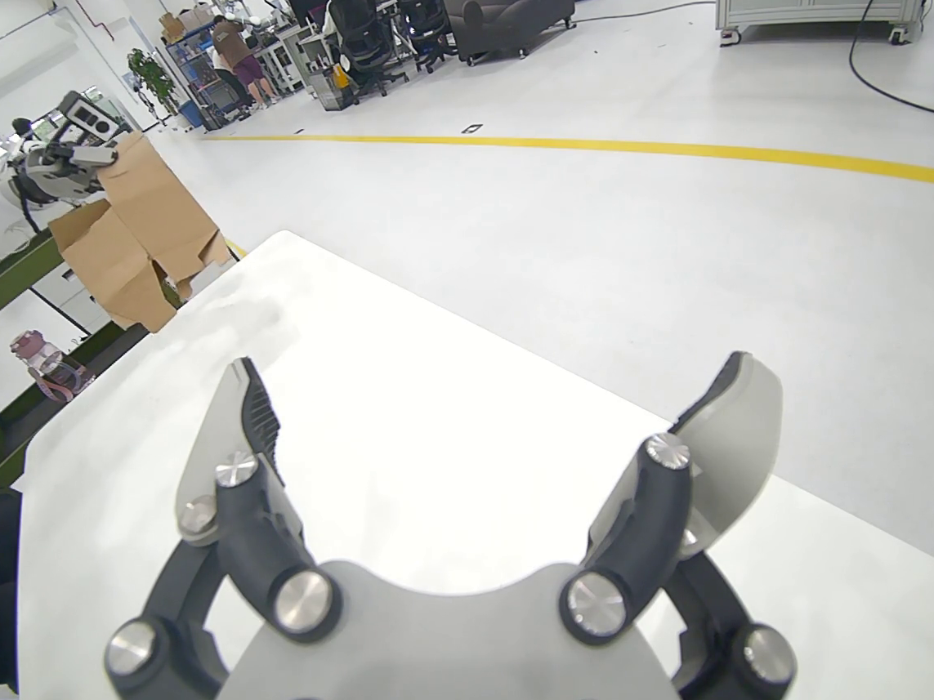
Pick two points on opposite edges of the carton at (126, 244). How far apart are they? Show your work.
Real size ≈ 15.8 cm
Edge pixels: (81, 281), (191, 194)
Size in the image = sqrt((191 - 81)^2 + (281 - 194)^2) = 140 px
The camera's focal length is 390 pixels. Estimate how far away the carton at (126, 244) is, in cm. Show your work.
Depth = focal length * real size / size in the image = 390 * 15.8 / 140 = 44.0 cm
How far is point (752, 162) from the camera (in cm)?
142.8
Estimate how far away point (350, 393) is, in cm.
43.1
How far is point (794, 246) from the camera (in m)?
1.109
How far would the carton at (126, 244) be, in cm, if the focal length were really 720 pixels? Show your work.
Depth = focal length * real size / size in the image = 720 * 15.8 / 140 = 81.3 cm
